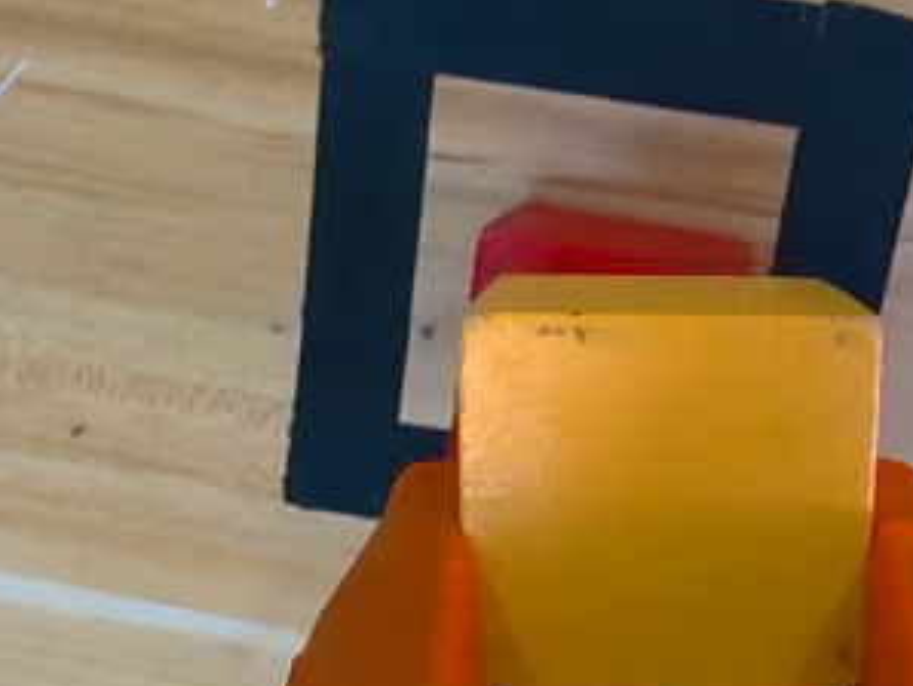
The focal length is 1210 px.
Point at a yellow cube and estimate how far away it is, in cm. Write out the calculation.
Location: (666, 430)
Edges: (461, 485), (871, 485)
Apparent size = 871 - 461 = 410 px
True size: about 4.0 cm
Depth = focal length * true size / apparent size = 1210 * 4.0 / 410 = 11.8 cm
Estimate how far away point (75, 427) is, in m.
0.230
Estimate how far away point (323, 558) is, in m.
0.232
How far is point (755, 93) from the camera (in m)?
0.199
